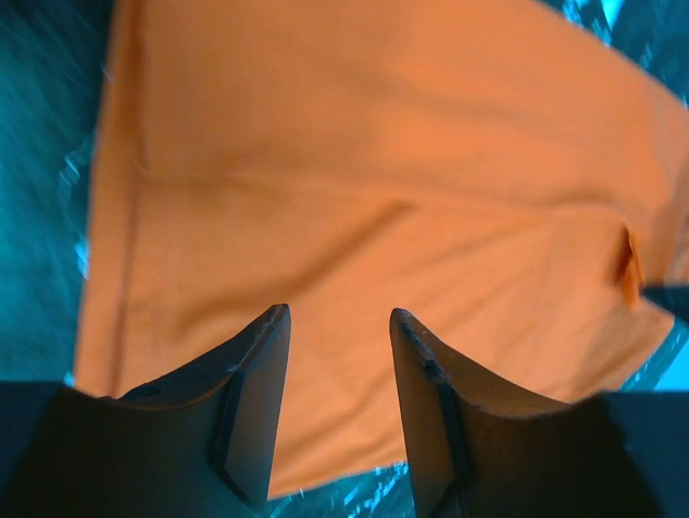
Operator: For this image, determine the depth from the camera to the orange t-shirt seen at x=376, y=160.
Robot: I'd estimate 20.6 centimetres.
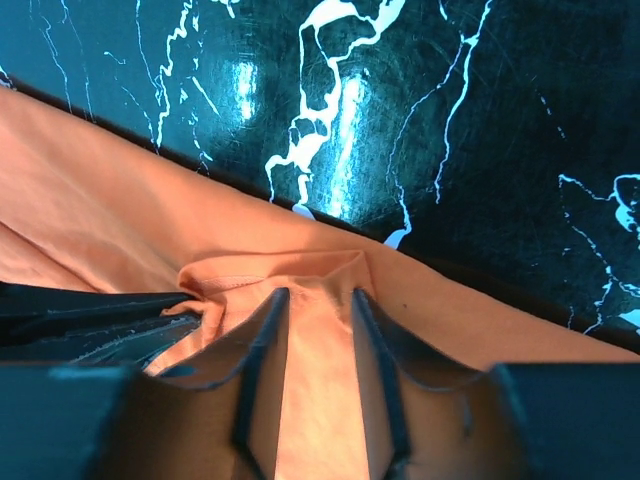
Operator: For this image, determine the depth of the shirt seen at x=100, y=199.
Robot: I'd estimate 21.2 centimetres.
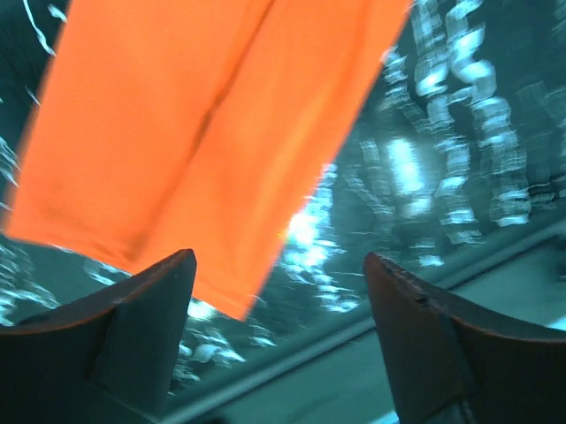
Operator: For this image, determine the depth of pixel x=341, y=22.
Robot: I'd estimate 26.6 centimetres.
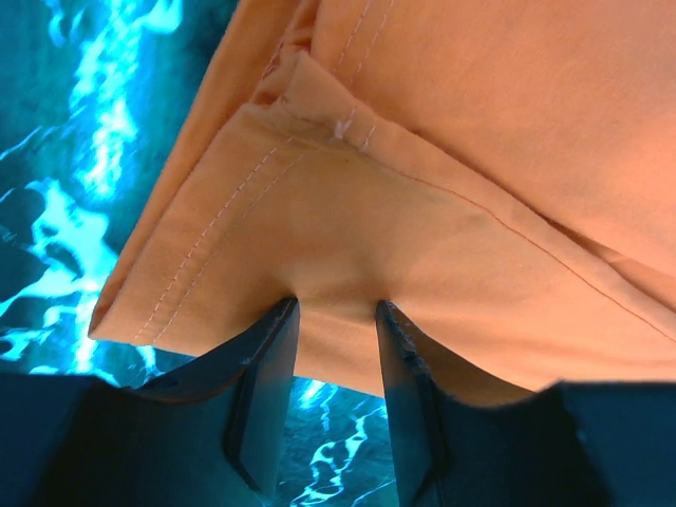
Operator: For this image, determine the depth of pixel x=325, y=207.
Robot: I'd estimate 12.4 centimetres.
